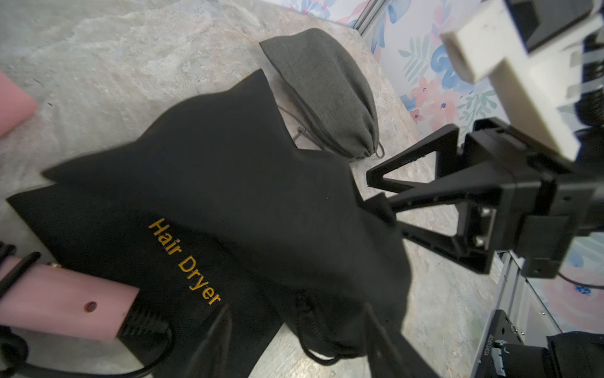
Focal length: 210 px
Relative to where the jaws point in the wrist view, the grey cloth pouch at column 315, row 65 is one hundred five millimetres up.
In the pointing direction, the distance still to close between the jaws and the grey cloth pouch is three hundred seven millimetres.
Measured left/right from the fingertips, the grey cloth pouch sits twenty-eight millimetres right.
